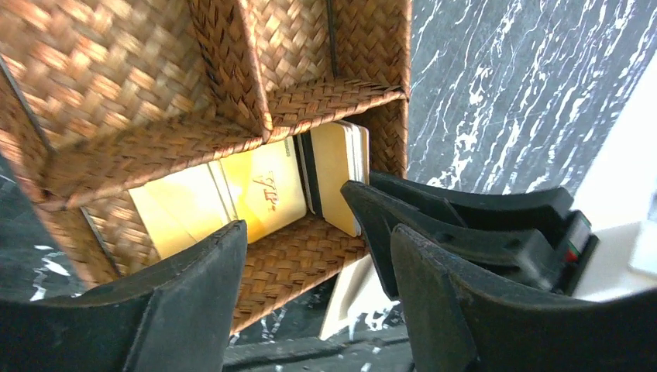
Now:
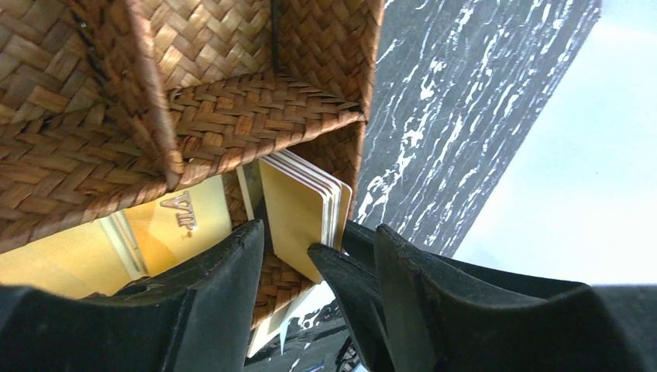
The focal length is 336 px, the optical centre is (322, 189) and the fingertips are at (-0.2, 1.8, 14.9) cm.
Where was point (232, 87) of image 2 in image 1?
[302, 87]
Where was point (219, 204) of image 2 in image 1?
[297, 189]
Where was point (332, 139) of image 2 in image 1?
[383, 121]
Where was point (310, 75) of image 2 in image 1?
[361, 73]
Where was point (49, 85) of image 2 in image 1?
[184, 93]
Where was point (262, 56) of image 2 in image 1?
[323, 64]
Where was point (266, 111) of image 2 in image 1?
[328, 98]
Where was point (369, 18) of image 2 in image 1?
[401, 17]
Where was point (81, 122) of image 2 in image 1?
[202, 116]
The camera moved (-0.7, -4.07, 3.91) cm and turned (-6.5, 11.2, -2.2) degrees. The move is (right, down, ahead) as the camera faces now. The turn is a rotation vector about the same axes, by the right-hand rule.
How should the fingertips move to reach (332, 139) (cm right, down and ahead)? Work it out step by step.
Match in image 1: (383, 121)
Lens distortion: small
Corrected for the turn = (383, 121) rotated by (6.5, -11.2, 2.2) degrees = (321, 83)
Parallax in y = 83 - 139 = -56 px
Pixels from centre = 83 - 189 = -106 px
Depth = (focal length * move down - pixels from centre * move ahead) / parallax = (336 * (-4.07) - (-106) * 3.91) / (-56) = (-1367.52 - (-414.46)) / (-56) = -953.06 / (-56) = 17.0 cm
Right of the camera = (x - centre x) * depth / focal length = (332 - 322) * 17.0 / 336 = 0.5 cm
Down from the camera = (y - centre y) * depth / focal length = (139 - 189) * 17.0 / 336 = -2.5 cm
From the fingertips = (right, down, depth) - fingertips = (0.5, -2.5, 17.0) - (-0.2, 1.8, 14.9) = (0.7, -4.3, 2.1) cm
Would the fingertips close on that exact spot? no
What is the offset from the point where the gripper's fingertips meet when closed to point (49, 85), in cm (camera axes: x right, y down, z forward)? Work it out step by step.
Match in image 1: (184, 93)
Lens distortion: small
Corrected for the turn = (184, 93) rotated by (6.5, -11.2, 2.2) degrees = (96, 29)
Parallax in y = 29 - 85 = -56 px
Pixels from centre = 29 - 189 = -160 px
Depth = (focal length * move down - pixels from centre * move ahead) / parallax = (336 * (-4.07) - (-160) * 3.91) / (-56) = (-1367.52 - (-625.6)) / (-56) = -741.92 / (-56) = 13.2 cm
Right of the camera: about -10.9 cm
Down from the camera: about -4.2 cm
From the fingertips = (right, down, depth) - fingertips = (-10.9, -4.2, 13.2) - (-0.2, 1.8, 14.9) = (-10.7, -6.0, -1.7) cm
Would the fingertips close on that exact spot? no
